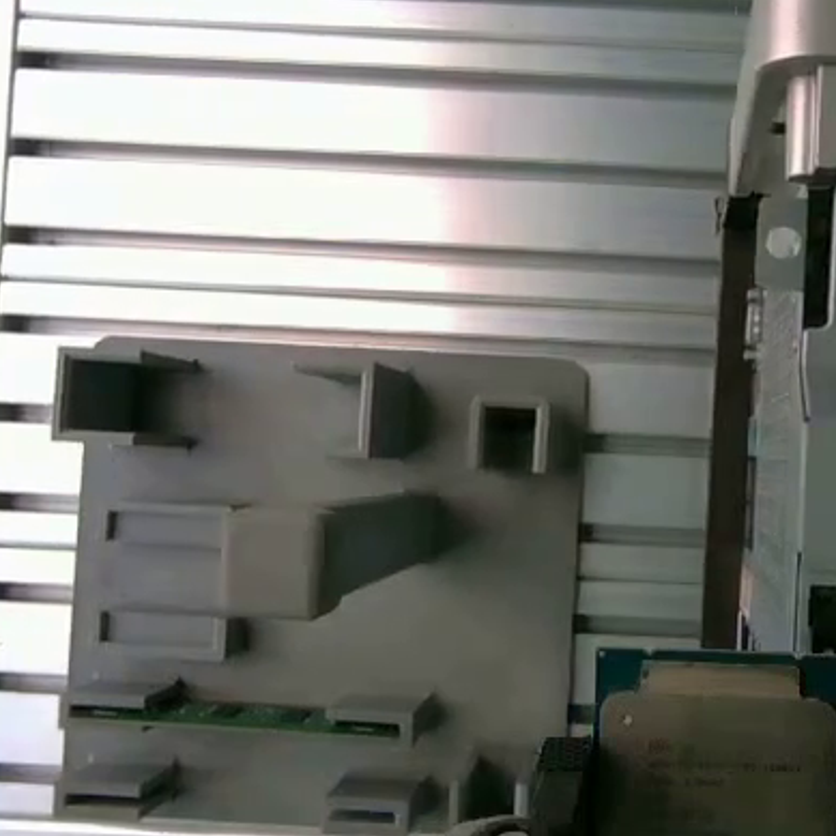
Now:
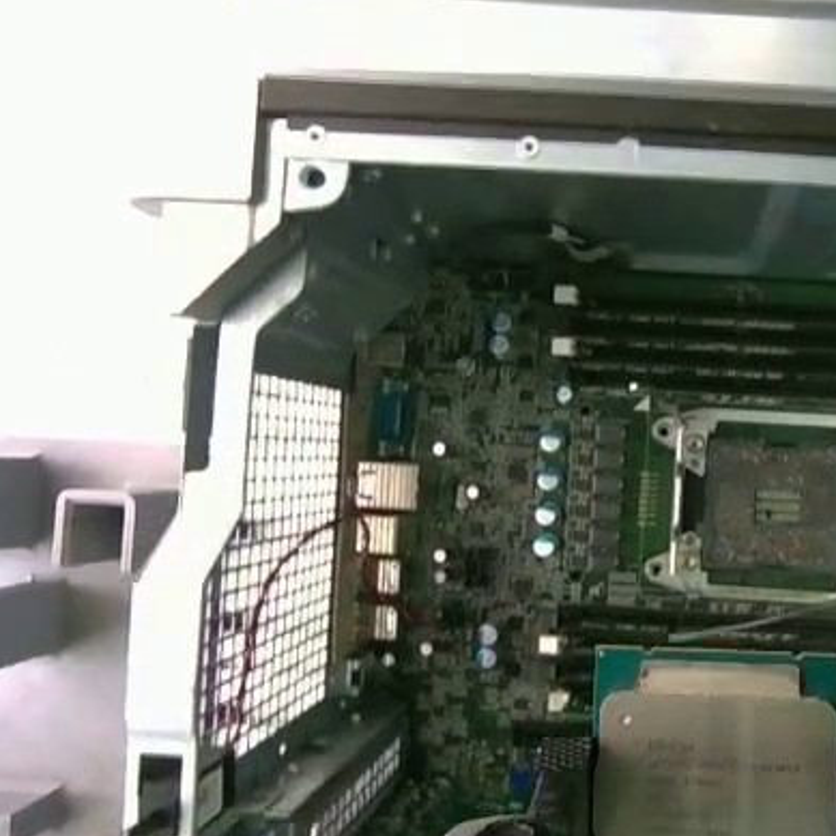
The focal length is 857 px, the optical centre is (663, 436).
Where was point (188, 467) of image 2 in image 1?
[806, 324]
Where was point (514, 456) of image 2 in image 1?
out of view
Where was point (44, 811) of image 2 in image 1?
[426, 713]
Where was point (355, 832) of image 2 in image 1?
hidden
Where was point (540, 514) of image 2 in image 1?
out of view
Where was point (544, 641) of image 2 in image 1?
out of view
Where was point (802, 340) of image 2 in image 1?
out of view
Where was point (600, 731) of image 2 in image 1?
on the gripper
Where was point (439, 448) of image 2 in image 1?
hidden
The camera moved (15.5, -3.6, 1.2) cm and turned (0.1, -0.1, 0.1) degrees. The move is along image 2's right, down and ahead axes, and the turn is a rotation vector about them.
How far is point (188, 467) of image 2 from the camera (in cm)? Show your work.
In image 1: (806, 324)
Lens distortion: small
With the camera's turn undone = (806, 324) rotated by (-0.1, 0.1, -0.1) degrees = (807, 325)
Disparity in x = 807 - 188 = 619 px
Pixels from centre = 807 - 663 = 144 px
Depth = (focal length * move right - pixels from centre * move ahead) / disparity = (857 * 15.5 - 144 * 1.2) / 619 = (13283.5 - 172.8) / 619 = 13110.7 / 619 = 21.2 cm
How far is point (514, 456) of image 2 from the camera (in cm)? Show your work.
In image 1: out of view, so can't triangulate
Depth ~ 34.3 cm
